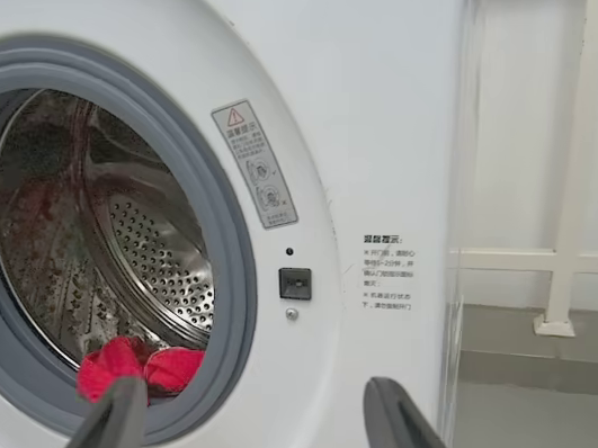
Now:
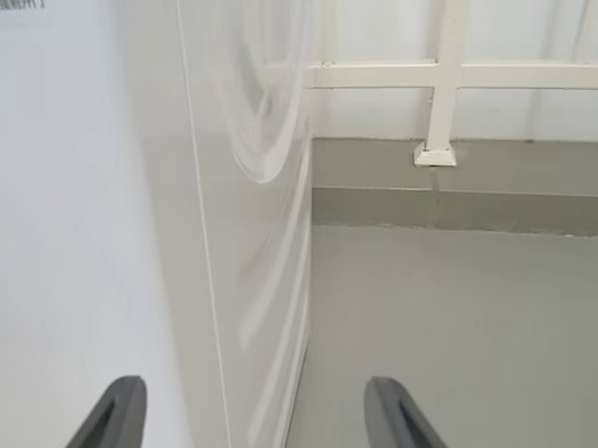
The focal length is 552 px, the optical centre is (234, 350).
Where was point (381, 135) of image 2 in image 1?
[501, 304]
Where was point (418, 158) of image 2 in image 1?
[538, 328]
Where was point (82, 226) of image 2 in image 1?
hidden
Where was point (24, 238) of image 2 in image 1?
[357, 407]
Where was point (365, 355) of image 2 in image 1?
out of view
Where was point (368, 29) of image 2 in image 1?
[492, 223]
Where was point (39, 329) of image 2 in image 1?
out of view
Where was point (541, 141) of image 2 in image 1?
out of view
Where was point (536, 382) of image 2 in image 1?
out of view
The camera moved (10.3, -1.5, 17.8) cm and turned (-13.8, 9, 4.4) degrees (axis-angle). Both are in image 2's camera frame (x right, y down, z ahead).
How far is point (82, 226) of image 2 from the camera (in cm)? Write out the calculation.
Same point in image 1: hidden, so can't triangulate
Depth by eye: about 20.0 cm
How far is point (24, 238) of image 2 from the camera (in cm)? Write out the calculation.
Same point in image 1: (357, 407)
Lens distortion: small
With the camera's turn undone = (357, 407) rotated by (13.8, -9, -4.4) degrees = (267, 267)
Parallax in x = 267 - 24 = 243 px
Pixels from centre = 267 - 234 = 33 px
Depth = (focal length * move right - pixels from centre * move ahead) / parallax = (552 * 10.3 - 33 * 17.8) / 243 = (5685.6 - 587.4) / 243 = 5098.2 / 243 = 21.0 cm
